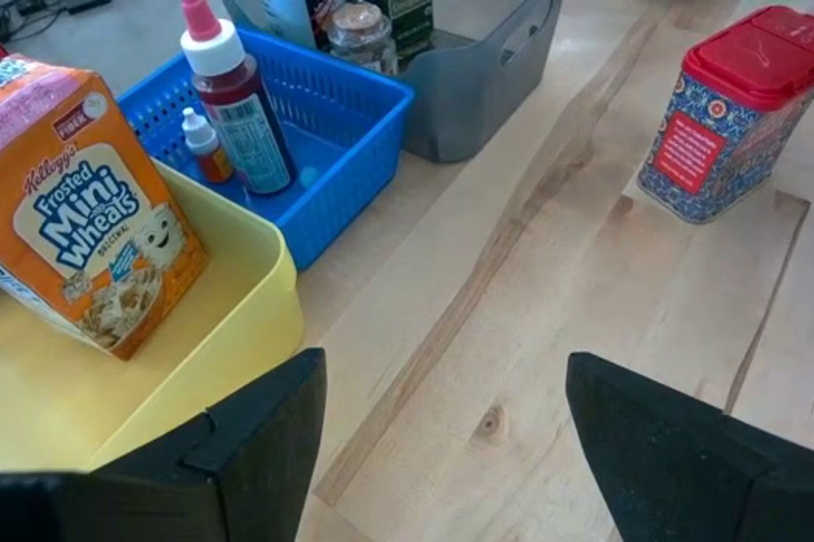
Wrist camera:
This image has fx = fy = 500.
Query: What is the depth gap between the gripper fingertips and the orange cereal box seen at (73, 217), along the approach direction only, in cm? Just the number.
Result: 9.9
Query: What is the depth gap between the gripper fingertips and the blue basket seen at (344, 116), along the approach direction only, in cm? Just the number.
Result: 22.3
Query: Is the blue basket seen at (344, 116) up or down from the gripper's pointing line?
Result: up
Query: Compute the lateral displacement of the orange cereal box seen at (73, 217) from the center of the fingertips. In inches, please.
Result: left: 5.6
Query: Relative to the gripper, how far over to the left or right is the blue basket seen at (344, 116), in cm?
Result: left: 4.6
